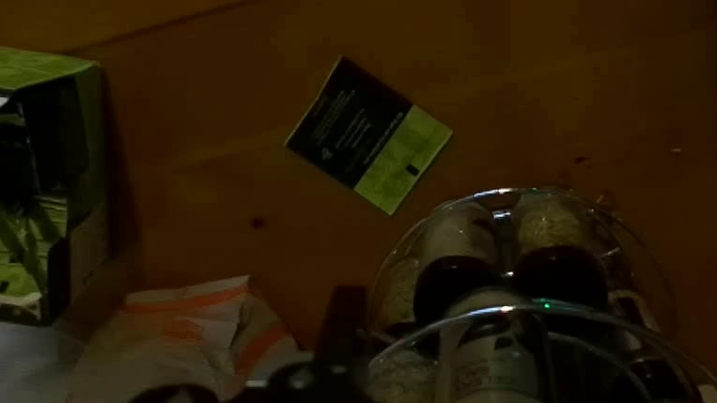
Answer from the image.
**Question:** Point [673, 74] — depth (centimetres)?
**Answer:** 36.8 centimeters

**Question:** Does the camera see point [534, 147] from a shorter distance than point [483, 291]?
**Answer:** No

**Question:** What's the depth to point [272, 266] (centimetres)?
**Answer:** 45.8 centimeters

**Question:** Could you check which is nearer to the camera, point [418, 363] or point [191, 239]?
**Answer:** Point [418, 363]

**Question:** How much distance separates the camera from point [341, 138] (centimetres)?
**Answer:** 41.6 centimeters

